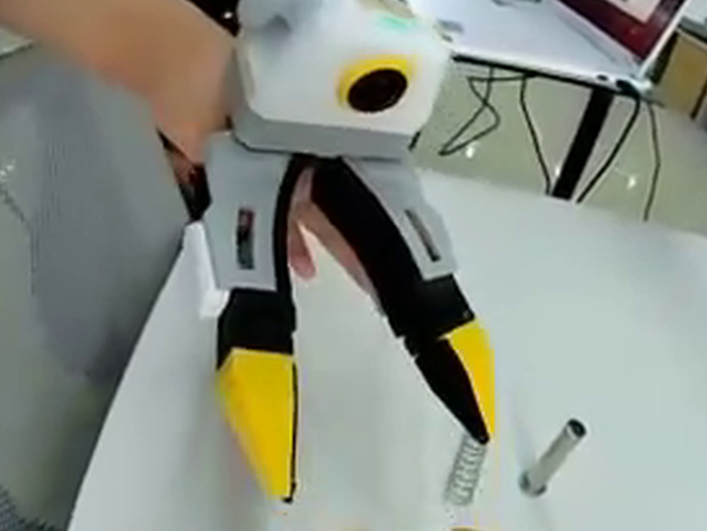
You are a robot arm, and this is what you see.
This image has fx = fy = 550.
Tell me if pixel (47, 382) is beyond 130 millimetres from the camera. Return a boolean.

True

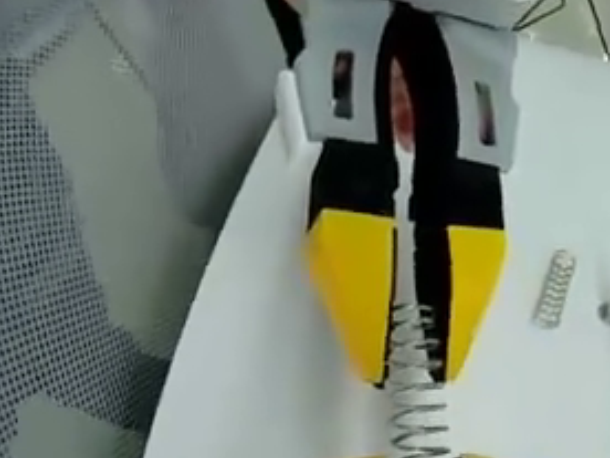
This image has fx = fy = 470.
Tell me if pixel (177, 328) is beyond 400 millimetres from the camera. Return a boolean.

False

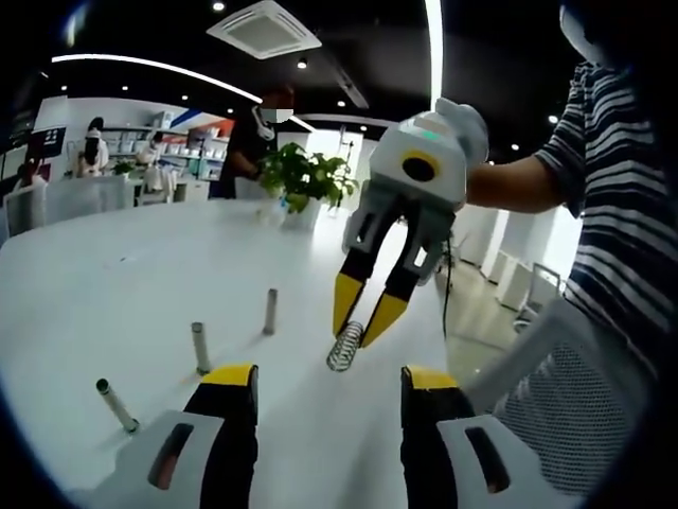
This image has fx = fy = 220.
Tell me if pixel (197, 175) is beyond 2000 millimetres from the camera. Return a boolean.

True

